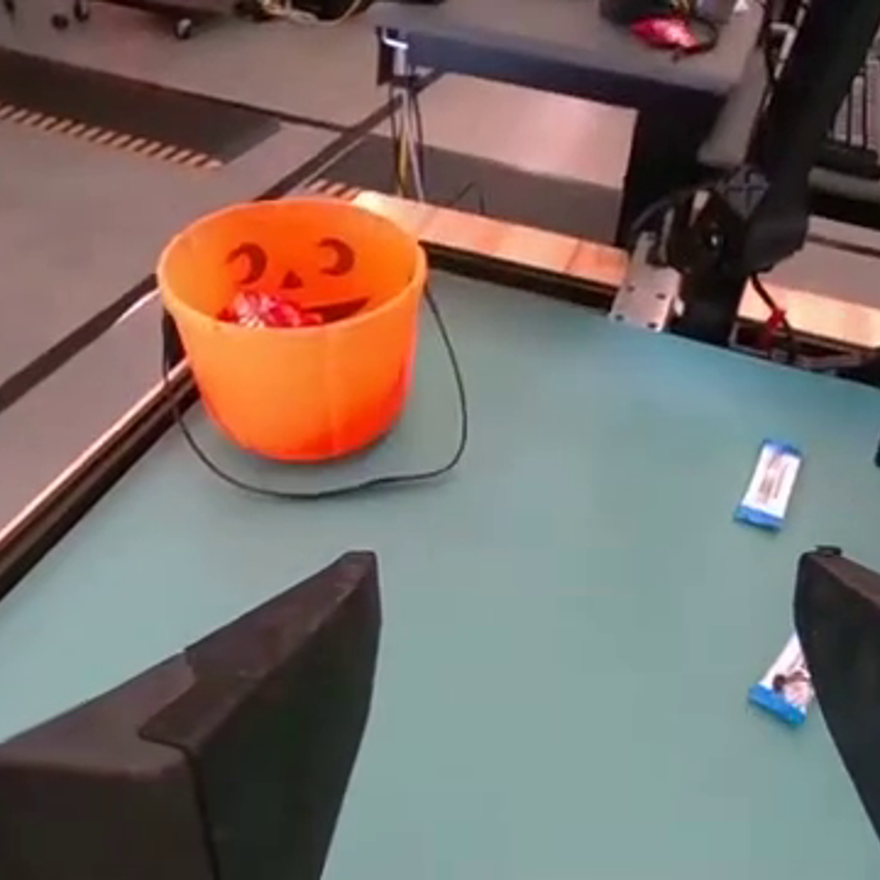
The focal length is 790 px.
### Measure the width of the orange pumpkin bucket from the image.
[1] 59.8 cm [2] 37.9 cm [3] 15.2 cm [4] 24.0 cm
[3] 15.2 cm

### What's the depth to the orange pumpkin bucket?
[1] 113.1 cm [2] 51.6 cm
[2] 51.6 cm

